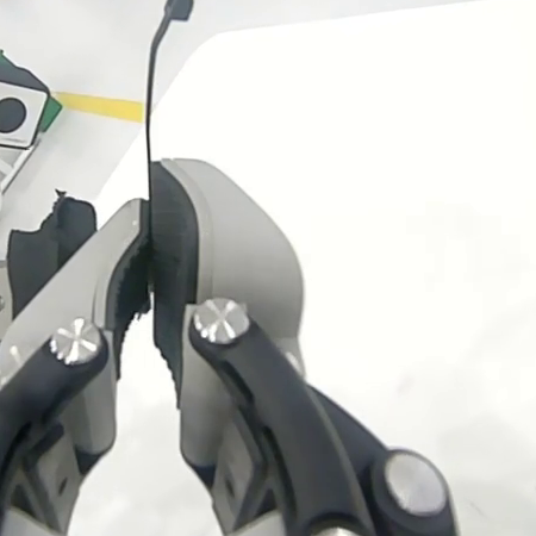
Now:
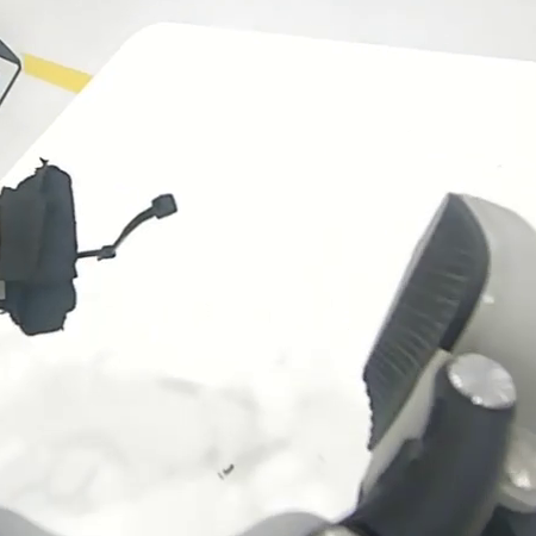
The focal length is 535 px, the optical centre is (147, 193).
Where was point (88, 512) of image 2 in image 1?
out of view
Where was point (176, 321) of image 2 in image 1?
hidden
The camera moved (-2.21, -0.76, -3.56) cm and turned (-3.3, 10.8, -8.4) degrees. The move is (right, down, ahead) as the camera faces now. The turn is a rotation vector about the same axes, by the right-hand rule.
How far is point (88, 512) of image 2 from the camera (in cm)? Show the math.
Match in image 1: out of view, so can't triangulate
Depth ≈ 37.5 cm
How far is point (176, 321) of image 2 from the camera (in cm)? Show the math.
Match in image 1: hidden, so can't triangulate
Depth ≈ 43.5 cm
